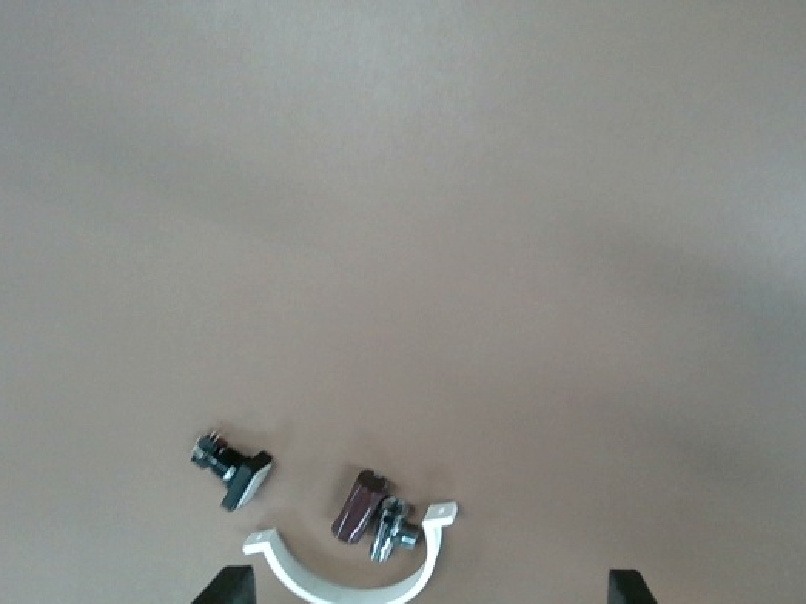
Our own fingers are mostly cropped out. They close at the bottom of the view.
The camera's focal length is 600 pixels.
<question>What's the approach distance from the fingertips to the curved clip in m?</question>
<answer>Around 0.379 m.</answer>
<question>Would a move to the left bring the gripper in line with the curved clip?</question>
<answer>Yep.</answer>
